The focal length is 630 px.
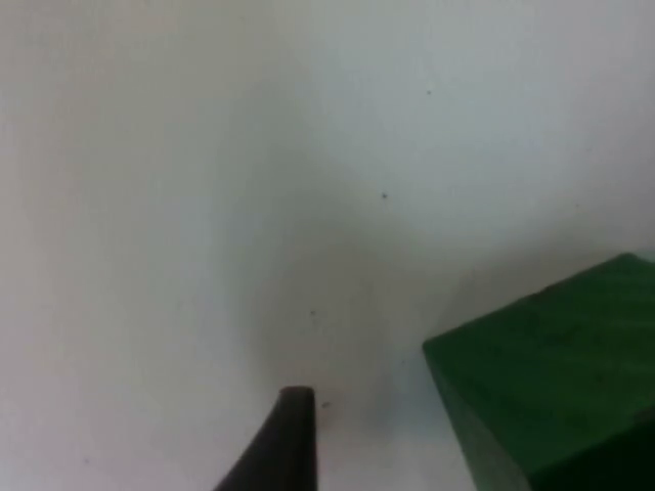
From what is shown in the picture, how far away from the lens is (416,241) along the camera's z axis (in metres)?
0.13

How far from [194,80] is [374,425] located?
79mm

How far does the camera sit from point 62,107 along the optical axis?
112 mm

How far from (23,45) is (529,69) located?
94mm

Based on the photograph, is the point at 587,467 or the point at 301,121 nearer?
the point at 587,467

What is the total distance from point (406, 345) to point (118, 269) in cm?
6.0

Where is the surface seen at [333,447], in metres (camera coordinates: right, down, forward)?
(0.000, 0.041, 0.135)

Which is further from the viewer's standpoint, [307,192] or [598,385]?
[307,192]

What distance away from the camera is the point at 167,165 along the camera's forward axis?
0.384 feet

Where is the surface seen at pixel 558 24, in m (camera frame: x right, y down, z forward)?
(0.044, -0.046, 0.124)

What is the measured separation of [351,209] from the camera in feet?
0.41

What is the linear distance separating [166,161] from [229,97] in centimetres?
1.7

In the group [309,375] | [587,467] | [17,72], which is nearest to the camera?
[587,467]

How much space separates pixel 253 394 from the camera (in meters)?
0.13

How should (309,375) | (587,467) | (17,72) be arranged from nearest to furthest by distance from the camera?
(587,467) → (17,72) → (309,375)

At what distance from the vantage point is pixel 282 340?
0.13 metres

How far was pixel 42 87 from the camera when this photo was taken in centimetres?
11.1

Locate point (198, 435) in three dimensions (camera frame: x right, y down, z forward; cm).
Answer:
(-2.7, 3.7, 12.9)

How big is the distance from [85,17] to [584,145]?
3.89 inches

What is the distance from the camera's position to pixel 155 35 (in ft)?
0.37

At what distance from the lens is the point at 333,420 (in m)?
0.13

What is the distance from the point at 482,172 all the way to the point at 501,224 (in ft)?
0.04
